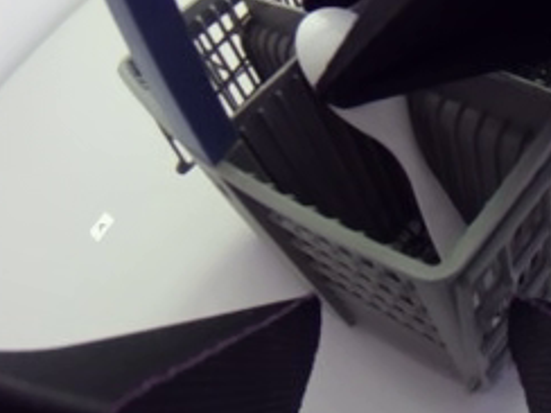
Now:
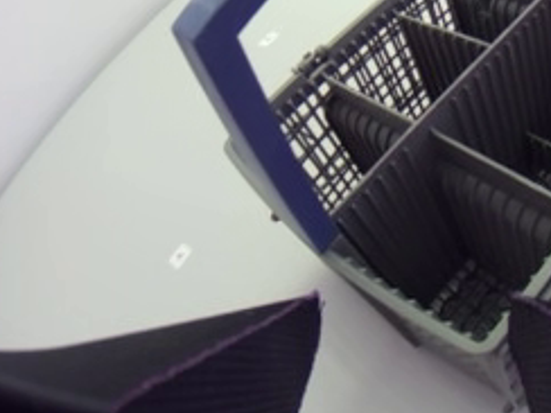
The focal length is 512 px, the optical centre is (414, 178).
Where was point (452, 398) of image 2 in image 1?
[413, 373]
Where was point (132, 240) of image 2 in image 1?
[51, 213]
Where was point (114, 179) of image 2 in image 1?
[38, 152]
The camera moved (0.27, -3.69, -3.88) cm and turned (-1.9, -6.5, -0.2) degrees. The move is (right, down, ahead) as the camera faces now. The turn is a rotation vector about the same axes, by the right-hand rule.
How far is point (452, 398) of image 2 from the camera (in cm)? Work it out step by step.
In image 1: (413, 373)
Lens distortion: too large to triangulate
Estimated depth ≈ 24.2 cm
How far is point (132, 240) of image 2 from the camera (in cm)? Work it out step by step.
In image 1: (51, 213)
Lens distortion: too large to triangulate
Estimated depth ≈ 37.6 cm
